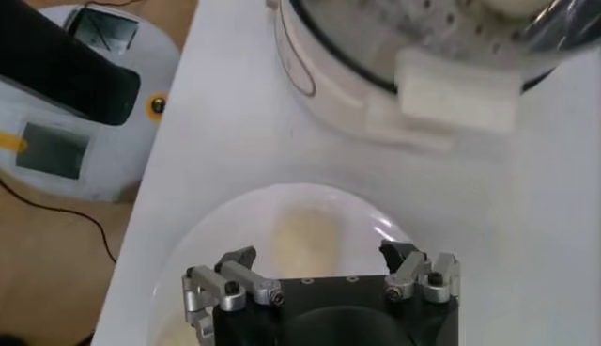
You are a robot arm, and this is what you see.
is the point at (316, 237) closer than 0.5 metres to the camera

yes

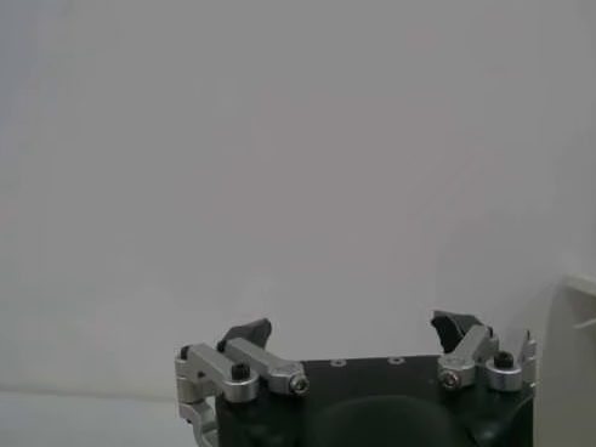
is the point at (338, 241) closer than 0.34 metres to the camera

no

